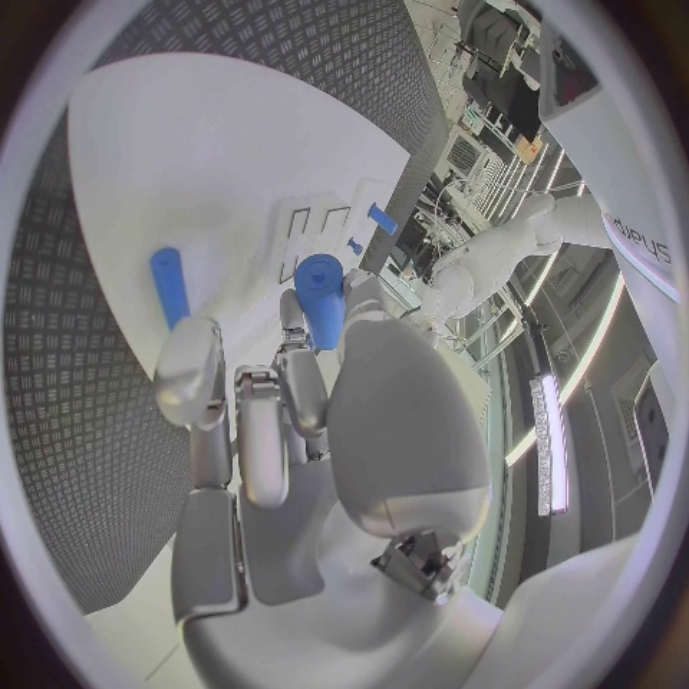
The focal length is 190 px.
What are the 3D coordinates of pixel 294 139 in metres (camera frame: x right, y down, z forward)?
(-0.027, -0.100, 0.091)

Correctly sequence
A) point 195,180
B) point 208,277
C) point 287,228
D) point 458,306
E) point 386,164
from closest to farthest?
point 195,180 → point 208,277 → point 287,228 → point 386,164 → point 458,306

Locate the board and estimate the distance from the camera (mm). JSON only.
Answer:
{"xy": [217, 160], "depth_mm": 63}

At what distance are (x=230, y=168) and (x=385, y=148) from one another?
19.8cm

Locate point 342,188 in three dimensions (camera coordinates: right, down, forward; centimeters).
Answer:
(0.4, -12.3, 16.7)

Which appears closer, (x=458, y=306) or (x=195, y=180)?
(x=195, y=180)

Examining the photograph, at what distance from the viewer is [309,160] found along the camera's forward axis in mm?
111

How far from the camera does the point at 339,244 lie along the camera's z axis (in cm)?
23.4

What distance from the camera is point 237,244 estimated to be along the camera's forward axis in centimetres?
10.5

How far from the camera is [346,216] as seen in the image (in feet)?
0.553

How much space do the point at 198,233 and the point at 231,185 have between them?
26mm

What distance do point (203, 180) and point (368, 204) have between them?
8.76 inches

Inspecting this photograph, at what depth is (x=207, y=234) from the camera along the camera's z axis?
82 millimetres

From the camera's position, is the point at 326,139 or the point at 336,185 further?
the point at 336,185

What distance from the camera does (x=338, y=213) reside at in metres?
0.155

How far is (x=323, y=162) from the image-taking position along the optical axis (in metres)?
0.124

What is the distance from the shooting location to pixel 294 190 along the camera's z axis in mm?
119

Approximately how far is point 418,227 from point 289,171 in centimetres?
186.8
